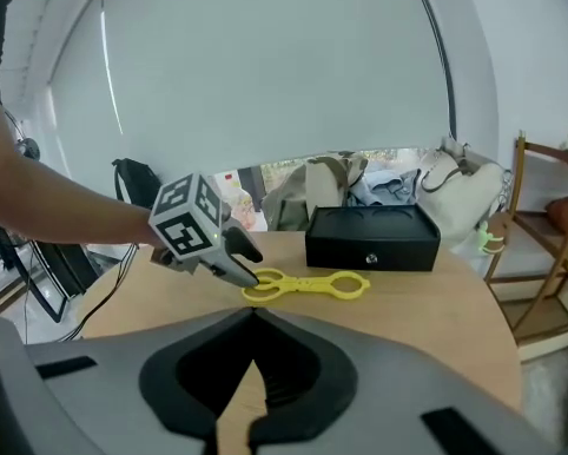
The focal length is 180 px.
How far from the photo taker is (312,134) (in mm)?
658

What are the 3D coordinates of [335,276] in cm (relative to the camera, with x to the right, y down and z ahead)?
(9.7, 9.1, 32.7)

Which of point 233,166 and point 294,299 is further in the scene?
point 233,166

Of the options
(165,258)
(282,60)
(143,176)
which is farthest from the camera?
(143,176)

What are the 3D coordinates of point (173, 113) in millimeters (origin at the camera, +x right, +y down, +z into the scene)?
(-547, -589, 706)

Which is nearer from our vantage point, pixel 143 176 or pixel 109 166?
pixel 143 176

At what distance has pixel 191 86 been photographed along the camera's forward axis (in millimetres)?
629

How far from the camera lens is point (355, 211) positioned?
1.360 feet

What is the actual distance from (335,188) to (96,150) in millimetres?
1909

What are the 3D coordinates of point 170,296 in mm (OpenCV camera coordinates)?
(-251, 159, 337)

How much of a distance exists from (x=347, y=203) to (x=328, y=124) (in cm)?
33.0

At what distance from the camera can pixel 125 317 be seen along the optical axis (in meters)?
0.276

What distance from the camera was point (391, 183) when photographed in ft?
1.885

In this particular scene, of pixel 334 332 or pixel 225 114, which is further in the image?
pixel 225 114

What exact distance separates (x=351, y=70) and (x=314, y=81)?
14.9 centimetres

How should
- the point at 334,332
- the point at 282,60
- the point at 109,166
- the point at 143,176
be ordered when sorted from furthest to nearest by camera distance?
1. the point at 109,166
2. the point at 143,176
3. the point at 282,60
4. the point at 334,332

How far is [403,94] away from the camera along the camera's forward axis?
1.701 ft

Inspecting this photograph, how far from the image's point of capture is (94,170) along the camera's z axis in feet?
3.517

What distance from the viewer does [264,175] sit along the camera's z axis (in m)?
0.944

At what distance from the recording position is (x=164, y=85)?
0.637 m

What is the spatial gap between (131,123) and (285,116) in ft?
3.254

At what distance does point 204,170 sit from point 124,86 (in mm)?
849

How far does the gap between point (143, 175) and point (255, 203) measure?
64.0 centimetres
